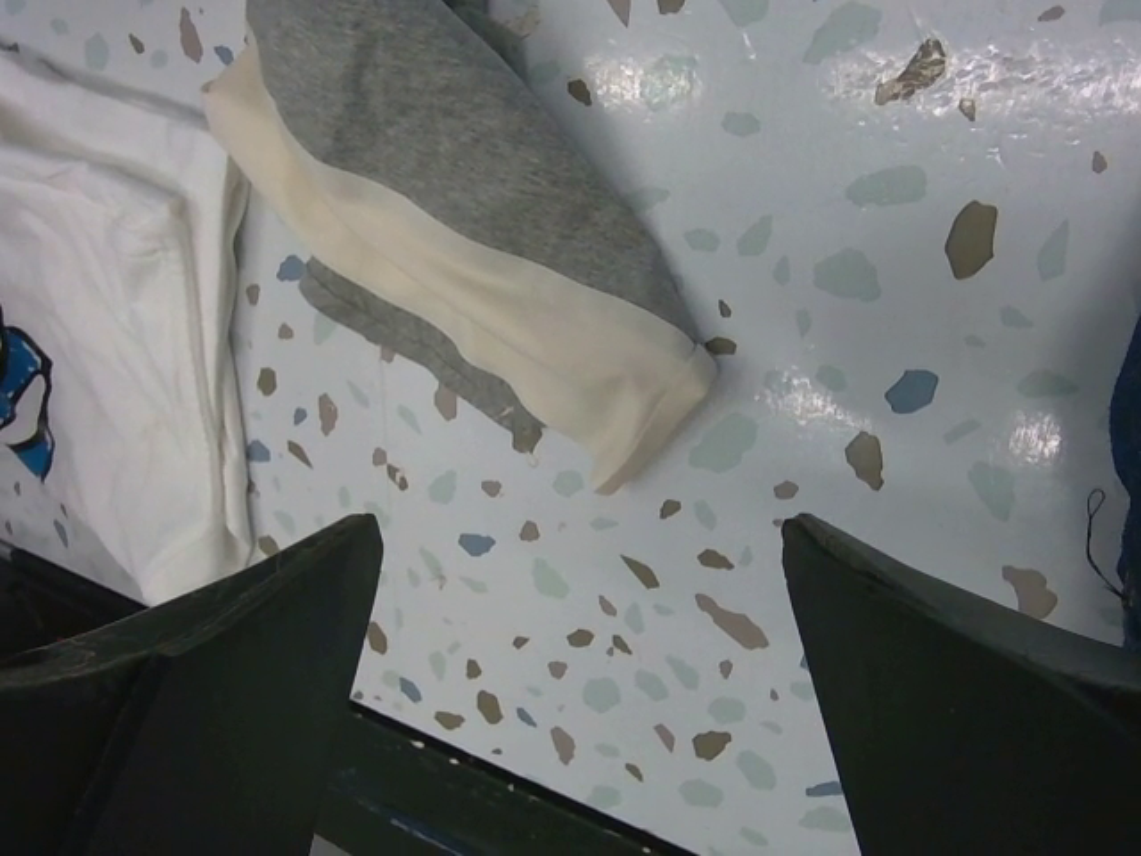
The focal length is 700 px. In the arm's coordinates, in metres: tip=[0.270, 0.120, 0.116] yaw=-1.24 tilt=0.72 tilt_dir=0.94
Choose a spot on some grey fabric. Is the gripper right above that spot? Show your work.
Grey fabric: at (385, 88)
Spot straight below the gripper: (720, 408)
Offset right in the picture ≈ -0.091 m
Offset up in the picture ≈ 0.099 m
Picture right, in the arm's axes = (cos(yaw), sin(yaw)) = (cos(-1.24), sin(-1.24)) = (0.325, -0.946)
Picture up, in the arm's axes = (-sin(yaw), cos(yaw)) = (0.946, 0.325)
Move = offset right × picture right + offset up × picture up = -0.091 × (0.325, -0.946) + 0.099 × (0.946, 0.325) = (0.064, 0.118) m
New position = tip + move = (0.270, 0.120) + (0.064, 0.118) = (0.334, 0.238) m
Length of the move = √(0.064² + 0.118²) = 0.134 m
Lined up (within 0.02 m)? 0.134 ≥ 0.02, so no
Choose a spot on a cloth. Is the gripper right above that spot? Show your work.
Cloth: at (125, 200)
Spot straight below the gripper: (720, 408)
Offset right in the picture ≈ -0.281 m
Offset up in the picture ≈ 0.071 m
Picture right, in the arm's axes = (cos(yaw), sin(yaw)) = (cos(-1.24), sin(-1.24)) = (0.325, -0.946)
Picture up, in the arm's axes = (-sin(yaw), cos(yaw)) = (0.946, 0.325)
Move = offset right × picture right + offset up × picture up = -0.281 × (0.325, -0.946) + 0.071 × (0.946, 0.325) = (-0.024, 0.289) m
New position = tip + move = (0.270, 0.120) + (-0.024, 0.289) = (0.246, 0.409) m
Length of the move = √((-0.024)² + 0.289²) = 0.290 m
Lined up (within 0.02 m)? 0.290 ≥ 0.02, so no
